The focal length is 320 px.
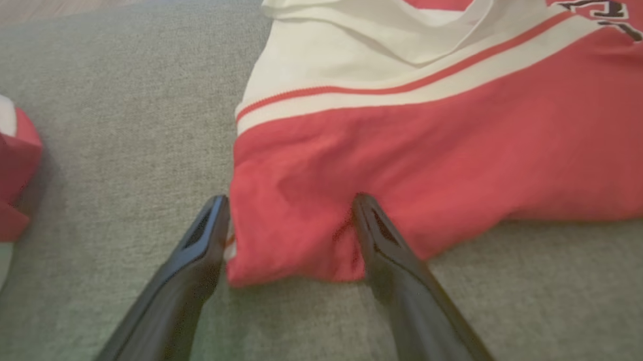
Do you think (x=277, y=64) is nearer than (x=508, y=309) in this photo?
No

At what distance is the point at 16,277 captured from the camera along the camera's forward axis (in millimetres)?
88

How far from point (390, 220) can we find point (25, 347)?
0.107m

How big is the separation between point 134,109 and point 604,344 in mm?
178

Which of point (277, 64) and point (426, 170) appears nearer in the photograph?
point (426, 170)

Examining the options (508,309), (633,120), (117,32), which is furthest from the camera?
(117,32)

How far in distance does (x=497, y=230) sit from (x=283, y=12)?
0.401 ft

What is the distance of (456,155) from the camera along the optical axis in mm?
108

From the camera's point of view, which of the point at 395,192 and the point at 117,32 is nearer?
the point at 395,192

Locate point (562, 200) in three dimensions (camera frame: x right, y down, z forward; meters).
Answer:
(0.071, 0.006, 0.099)

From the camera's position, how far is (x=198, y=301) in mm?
73

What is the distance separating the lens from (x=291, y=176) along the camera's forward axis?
96mm

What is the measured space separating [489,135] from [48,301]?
147 mm

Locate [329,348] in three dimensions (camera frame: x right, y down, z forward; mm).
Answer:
(2, 43, 82)

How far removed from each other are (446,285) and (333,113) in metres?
0.062

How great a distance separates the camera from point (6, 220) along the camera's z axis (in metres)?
0.088

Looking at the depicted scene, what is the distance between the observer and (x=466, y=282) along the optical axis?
0.093 meters

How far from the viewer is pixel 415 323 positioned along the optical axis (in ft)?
0.222

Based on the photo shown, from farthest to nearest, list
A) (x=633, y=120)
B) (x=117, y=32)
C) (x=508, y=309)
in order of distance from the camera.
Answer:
1. (x=117, y=32)
2. (x=633, y=120)
3. (x=508, y=309)

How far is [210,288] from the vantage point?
7.9cm

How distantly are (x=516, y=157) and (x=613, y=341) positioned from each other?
5.4cm

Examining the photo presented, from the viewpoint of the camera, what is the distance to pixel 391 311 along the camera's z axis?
0.264ft

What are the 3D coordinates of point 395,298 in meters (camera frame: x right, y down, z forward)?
(0.017, 0.028, 0.077)
